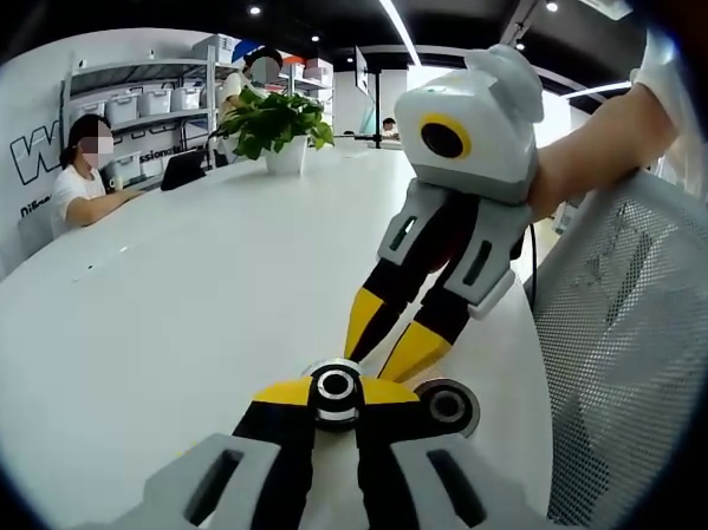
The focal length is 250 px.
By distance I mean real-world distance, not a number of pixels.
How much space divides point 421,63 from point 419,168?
19.808 feet

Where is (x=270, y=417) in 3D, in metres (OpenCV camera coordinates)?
(-0.027, 0.050, 0.068)

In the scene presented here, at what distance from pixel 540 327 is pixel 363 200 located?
1.285ft

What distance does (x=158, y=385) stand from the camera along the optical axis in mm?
119

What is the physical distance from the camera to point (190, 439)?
9.4 centimetres

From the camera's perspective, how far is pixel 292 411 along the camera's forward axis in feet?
0.242

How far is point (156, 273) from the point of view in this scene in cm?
23.8

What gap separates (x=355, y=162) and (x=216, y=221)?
29.88 inches

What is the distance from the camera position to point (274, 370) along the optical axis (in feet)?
0.489

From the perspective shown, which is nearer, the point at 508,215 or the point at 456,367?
the point at 508,215

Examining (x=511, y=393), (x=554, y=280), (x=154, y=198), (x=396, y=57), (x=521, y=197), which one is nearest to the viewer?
(x=521, y=197)

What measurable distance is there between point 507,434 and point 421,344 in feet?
0.287

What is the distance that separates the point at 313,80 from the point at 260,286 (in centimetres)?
454.0

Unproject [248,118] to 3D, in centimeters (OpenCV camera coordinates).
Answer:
(-31.6, -44.7, 61.7)

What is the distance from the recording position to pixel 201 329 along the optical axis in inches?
6.78

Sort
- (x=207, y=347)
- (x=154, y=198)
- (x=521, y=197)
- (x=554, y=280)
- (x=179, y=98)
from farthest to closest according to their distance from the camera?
(x=179, y=98), (x=154, y=198), (x=554, y=280), (x=207, y=347), (x=521, y=197)

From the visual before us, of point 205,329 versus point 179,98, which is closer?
point 205,329

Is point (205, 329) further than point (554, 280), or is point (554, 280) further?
point (554, 280)

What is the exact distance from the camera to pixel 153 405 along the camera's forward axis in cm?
10.5

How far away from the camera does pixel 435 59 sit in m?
3.778

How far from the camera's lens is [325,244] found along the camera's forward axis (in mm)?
309

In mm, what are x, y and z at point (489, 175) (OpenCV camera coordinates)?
(68, -44, 105)

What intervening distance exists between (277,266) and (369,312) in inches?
5.97
